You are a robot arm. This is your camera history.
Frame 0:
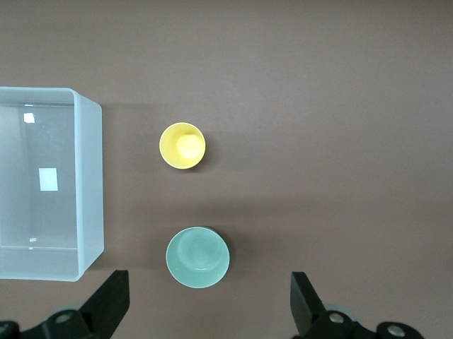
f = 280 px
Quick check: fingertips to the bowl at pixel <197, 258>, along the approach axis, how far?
about 38.6 cm
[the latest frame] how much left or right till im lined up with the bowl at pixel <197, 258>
left 5.5 cm
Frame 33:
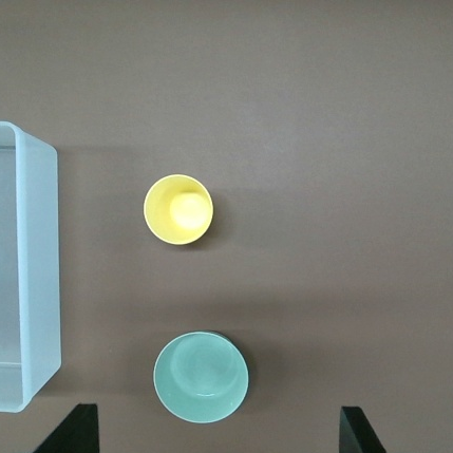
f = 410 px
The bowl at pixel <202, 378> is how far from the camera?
about 56.1 cm
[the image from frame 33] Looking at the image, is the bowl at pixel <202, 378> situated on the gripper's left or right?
left
